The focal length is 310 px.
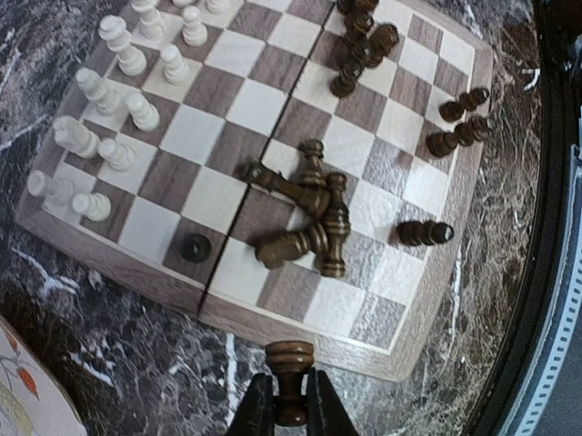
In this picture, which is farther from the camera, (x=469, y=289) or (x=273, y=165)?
(x=469, y=289)

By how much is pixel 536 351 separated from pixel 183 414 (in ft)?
1.067

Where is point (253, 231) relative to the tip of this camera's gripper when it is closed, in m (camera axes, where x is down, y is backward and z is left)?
(-0.047, -0.081, 0.019)

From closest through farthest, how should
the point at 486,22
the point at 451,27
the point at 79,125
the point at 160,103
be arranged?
1. the point at 79,125
2. the point at 160,103
3. the point at 451,27
4. the point at 486,22

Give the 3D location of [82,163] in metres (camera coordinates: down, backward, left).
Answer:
(-0.034, -0.164, 0.125)

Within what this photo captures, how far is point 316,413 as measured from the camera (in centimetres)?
6.4

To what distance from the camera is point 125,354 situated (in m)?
0.184

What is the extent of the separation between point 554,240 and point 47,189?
41.3 centimetres

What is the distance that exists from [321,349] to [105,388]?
0.160m

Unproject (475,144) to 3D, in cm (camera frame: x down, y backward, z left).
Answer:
(-5.5, -19.6, -14.1)

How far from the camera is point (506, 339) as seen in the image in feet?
0.714

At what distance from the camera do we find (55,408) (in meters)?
0.160

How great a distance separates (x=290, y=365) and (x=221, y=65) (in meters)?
0.172

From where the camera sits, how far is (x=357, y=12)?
0.174 metres

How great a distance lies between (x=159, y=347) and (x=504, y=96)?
36.3cm

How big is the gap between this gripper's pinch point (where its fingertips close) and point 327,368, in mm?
121

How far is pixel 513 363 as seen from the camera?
217 millimetres

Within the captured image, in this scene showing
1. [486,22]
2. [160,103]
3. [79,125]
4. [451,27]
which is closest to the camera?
[79,125]

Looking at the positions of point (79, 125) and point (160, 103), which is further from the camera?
point (160, 103)

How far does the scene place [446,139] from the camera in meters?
0.174

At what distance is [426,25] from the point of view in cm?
19.9

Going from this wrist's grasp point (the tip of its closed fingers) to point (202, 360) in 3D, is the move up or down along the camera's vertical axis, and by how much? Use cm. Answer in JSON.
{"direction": "down", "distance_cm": 4.0}

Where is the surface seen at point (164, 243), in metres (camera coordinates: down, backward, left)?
(0.014, -0.167, 0.067)

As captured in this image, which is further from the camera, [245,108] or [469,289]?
[469,289]

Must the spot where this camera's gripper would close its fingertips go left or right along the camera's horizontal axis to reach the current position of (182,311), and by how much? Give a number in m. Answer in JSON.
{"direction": "left", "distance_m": 0.060}

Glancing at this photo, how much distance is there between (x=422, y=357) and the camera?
0.207m

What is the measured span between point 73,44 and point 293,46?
7.26 inches
